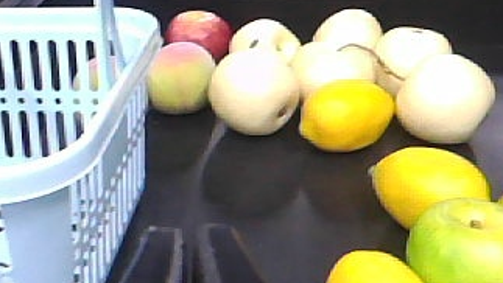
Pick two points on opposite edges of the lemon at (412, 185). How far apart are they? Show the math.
True span ≈ 7.3 cm
Edges: (378, 198), (474, 164)
Apparent span = √((474 - 378)² + (198 - 164)²) = 102 px
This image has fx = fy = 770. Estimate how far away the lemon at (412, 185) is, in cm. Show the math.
Depth = focal length × true span / apparent span = 770 × 7.3 / 102 = 55.1 cm
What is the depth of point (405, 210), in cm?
56.9
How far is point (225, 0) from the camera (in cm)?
95.1
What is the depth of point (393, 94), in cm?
75.1
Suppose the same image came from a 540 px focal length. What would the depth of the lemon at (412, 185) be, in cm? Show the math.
Depth = focal length × true span / apparent span = 540 × 7.3 / 102 = 38.6 cm
